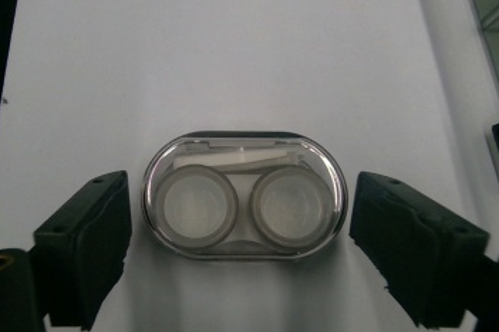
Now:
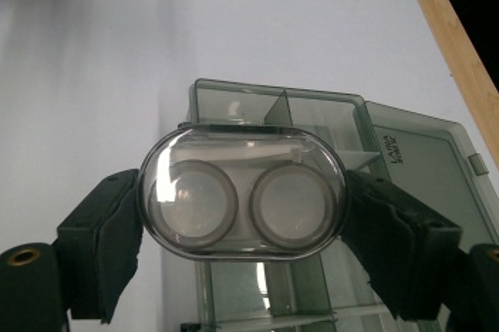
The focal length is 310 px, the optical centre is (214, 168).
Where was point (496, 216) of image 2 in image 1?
out of view
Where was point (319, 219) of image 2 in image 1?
moved
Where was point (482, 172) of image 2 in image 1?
out of view
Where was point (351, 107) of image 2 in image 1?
out of view
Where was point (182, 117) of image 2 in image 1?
out of view
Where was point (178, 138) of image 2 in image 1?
moved
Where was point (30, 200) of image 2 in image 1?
out of view
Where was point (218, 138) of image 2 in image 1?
moved
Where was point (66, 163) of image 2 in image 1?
out of view
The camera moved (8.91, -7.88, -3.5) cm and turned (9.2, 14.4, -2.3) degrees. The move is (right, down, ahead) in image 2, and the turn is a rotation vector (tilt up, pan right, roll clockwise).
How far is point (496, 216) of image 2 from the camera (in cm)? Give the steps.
In image 1: out of view, so can't triangulate
Depth ~ 26.1 cm
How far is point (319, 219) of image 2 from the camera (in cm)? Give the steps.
In image 1: it moved, so can't triangulate
Depth ~ 8.5 cm
